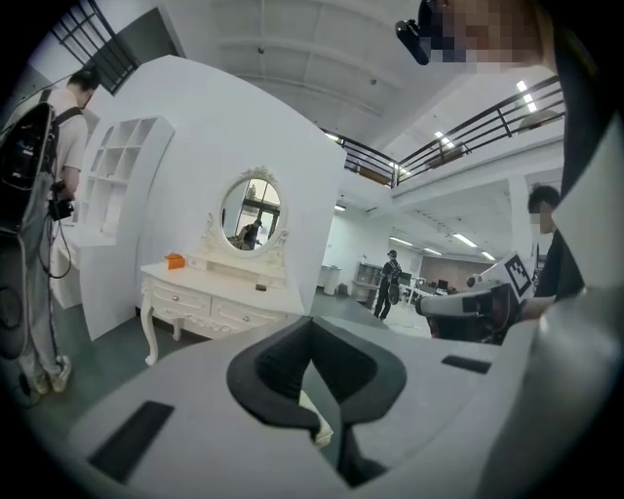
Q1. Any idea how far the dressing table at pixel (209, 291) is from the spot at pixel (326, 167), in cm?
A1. 125.7 cm

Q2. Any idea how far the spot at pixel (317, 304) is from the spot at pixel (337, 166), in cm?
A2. 263.8 cm

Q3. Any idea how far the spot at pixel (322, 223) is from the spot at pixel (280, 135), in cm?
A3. 85.6 cm

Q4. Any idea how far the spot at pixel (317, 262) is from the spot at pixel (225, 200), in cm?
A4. 88.8 cm

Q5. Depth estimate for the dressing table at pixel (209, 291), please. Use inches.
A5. 25.6 in

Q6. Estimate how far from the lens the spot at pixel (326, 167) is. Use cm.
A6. 118.6 cm

